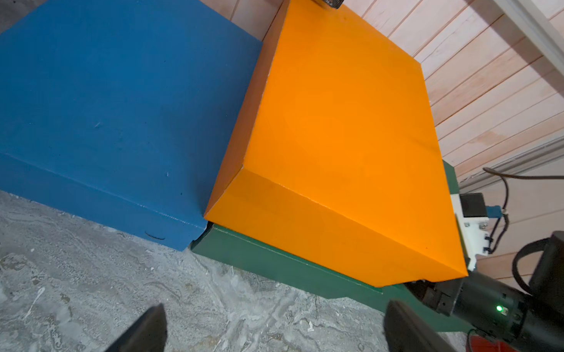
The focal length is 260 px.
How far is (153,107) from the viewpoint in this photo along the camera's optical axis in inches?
11.61

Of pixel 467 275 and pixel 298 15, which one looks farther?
pixel 298 15

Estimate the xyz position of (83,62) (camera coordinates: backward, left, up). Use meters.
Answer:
(-0.274, 0.217, 0.117)

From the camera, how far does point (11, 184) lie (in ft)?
0.856

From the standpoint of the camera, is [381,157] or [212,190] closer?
[381,157]

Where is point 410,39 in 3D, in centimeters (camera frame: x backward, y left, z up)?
(-51.3, -25.6, 25.7)

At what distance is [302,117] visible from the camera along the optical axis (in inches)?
9.37

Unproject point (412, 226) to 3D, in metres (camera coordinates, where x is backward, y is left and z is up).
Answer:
(-0.250, -0.124, -0.045)

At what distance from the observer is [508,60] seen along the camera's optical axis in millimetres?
530

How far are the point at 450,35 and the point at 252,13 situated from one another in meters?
0.387

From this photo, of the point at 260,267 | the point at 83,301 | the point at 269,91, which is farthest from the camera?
the point at 260,267

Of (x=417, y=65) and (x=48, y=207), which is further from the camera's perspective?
(x=417, y=65)

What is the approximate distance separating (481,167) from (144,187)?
3.020 ft

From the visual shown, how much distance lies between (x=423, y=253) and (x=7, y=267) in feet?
1.381

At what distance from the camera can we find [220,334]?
34.4 cm

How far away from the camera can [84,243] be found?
30.9 cm

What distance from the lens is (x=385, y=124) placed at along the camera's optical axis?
0.301 m

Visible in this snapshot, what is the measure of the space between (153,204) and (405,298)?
1.139 ft

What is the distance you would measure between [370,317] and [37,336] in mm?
463

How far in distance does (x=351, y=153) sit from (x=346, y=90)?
81 mm

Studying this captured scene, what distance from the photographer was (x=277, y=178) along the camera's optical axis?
19.8 centimetres

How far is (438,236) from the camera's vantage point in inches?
10.39

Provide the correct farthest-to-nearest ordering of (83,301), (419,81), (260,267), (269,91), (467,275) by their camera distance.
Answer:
(419,81) → (260,267) → (83,301) → (467,275) → (269,91)
